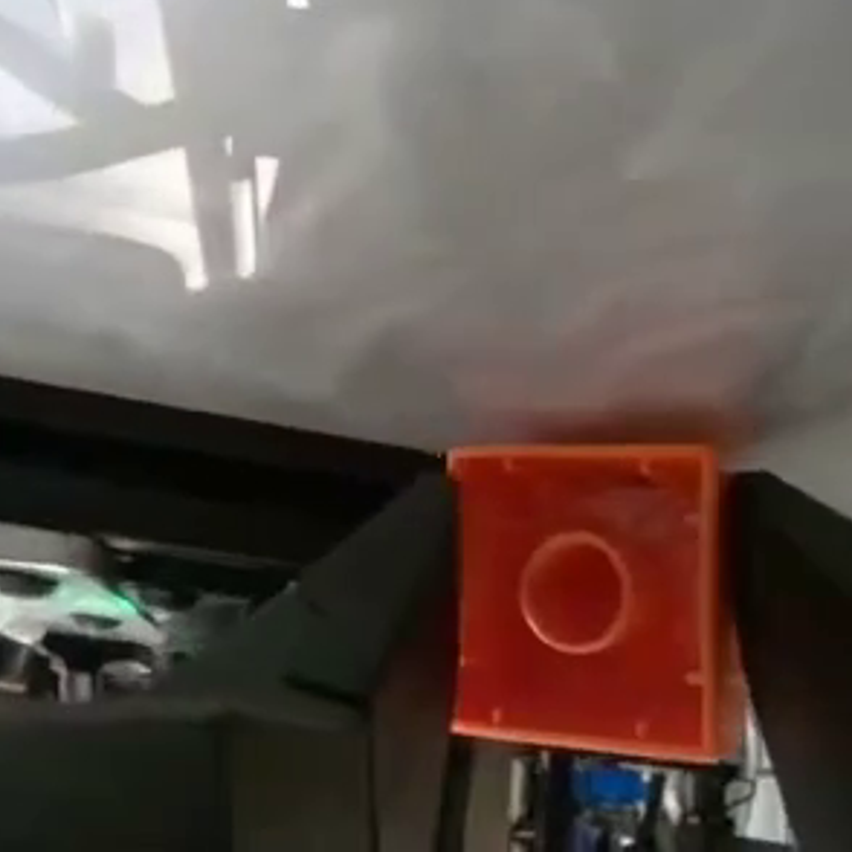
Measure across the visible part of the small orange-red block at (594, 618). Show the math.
Actual size ≈ 3.0 cm
Edges: (591, 448), (598, 752)
Apparent size = √((598 - 591)² + (752 - 448)²) = 304 px
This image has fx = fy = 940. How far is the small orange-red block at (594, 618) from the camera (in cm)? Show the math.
Distance from the camera = focal length × actual size / apparent size = 940 × 3.0 / 304 = 9.3 cm
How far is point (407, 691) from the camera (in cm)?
6.8
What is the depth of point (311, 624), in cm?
6.7
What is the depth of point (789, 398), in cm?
10.1
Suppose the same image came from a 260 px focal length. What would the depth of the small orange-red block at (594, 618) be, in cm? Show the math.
Distance from the camera = focal length × actual size / apparent size = 260 × 3.0 / 304 = 2.6 cm
